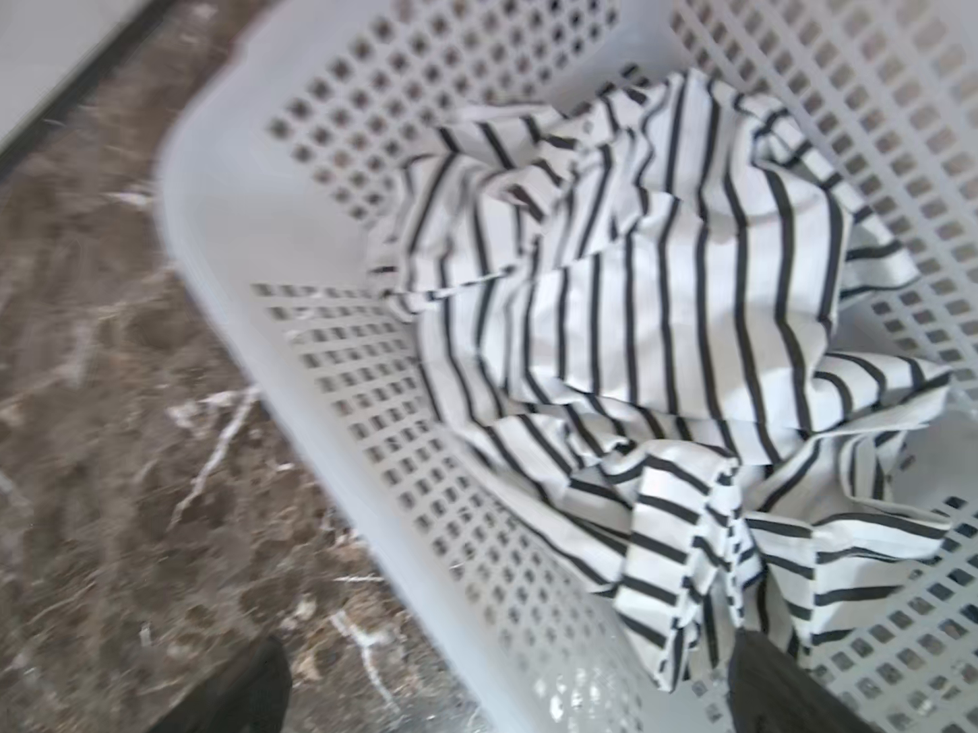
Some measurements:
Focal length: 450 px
fingertip distance (the basket seen at (350, 393)): 0.118 m
